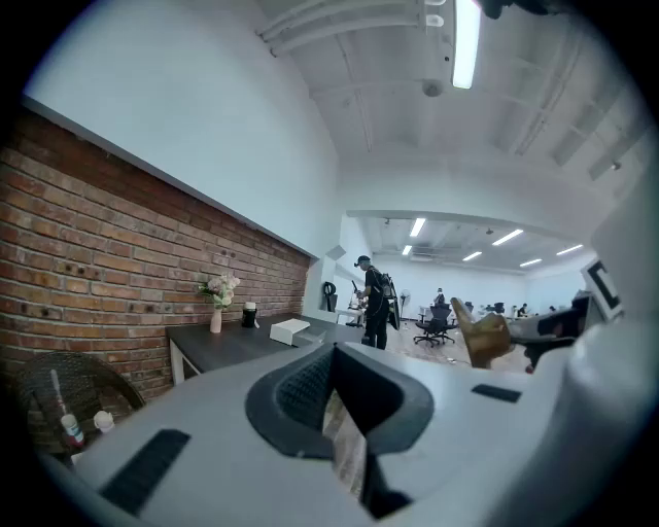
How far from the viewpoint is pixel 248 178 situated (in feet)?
2.628

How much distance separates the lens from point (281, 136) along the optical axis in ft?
3.213

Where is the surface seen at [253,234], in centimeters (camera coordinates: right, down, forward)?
(-58.9, -23.0, 107.5)

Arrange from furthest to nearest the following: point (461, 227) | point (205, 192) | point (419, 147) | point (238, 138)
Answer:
point (461, 227)
point (419, 147)
point (238, 138)
point (205, 192)

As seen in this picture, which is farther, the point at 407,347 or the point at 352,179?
the point at 407,347

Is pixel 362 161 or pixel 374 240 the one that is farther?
pixel 374 240

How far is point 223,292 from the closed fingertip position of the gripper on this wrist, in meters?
0.725

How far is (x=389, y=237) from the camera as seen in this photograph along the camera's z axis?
207.00 inches

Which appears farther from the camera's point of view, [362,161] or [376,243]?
[376,243]

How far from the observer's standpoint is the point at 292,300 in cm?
164.7

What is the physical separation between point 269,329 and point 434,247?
639.9 cm

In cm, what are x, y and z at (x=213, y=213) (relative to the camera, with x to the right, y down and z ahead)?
(-69.6, -30.1, 75.3)

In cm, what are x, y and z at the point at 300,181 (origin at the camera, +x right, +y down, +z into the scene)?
(-30.0, -77.2, 131.8)

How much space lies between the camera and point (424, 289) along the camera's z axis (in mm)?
5606

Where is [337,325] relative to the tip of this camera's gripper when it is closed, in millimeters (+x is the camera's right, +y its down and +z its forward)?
(35, 510, 1261)

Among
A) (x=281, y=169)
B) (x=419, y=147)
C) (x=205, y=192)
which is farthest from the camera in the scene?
(x=419, y=147)

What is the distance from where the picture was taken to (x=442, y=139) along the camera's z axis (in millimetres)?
1508

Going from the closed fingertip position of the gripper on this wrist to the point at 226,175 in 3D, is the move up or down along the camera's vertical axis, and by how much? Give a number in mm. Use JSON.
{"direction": "up", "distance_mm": 528}

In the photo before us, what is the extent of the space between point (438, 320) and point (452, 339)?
2.930 ft

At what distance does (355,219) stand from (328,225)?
192.1 cm

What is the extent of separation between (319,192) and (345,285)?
2226 mm

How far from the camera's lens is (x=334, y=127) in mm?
1670

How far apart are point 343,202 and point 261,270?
1.458m

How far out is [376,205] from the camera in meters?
1.893

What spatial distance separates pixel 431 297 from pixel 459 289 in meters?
1.222

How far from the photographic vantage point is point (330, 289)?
1.895 meters

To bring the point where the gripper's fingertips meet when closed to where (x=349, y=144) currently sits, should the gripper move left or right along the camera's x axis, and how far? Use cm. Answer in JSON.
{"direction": "right", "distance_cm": 24.3}
